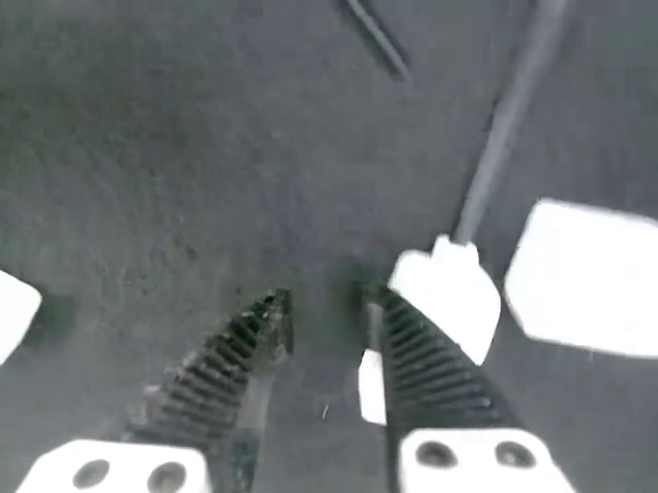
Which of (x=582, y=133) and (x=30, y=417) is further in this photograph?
(x=30, y=417)

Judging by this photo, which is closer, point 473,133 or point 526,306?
point 473,133

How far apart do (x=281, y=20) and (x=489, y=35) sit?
0.167 feet

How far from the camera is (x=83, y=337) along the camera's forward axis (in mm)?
163

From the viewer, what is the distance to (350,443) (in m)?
0.184

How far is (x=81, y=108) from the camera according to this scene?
0.411ft

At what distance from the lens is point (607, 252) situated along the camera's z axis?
137 millimetres

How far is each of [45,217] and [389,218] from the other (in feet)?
0.337

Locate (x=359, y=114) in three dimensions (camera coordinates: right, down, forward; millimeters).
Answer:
(10, -33, 124)

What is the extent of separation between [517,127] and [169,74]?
0.092 metres

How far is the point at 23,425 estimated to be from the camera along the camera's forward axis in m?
0.186

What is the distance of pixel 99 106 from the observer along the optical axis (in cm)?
12.5

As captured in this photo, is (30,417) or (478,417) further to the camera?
(30,417)

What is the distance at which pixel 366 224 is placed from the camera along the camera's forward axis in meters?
0.139

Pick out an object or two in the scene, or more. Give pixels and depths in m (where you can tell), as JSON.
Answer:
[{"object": "white plug", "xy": [447, 293], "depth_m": 0.139}, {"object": "white block", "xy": [586, 277]}]

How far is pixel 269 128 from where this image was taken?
0.126 meters

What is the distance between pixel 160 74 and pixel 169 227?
4.4cm

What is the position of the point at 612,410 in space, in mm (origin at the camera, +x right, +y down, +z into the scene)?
(106, 63, 171)
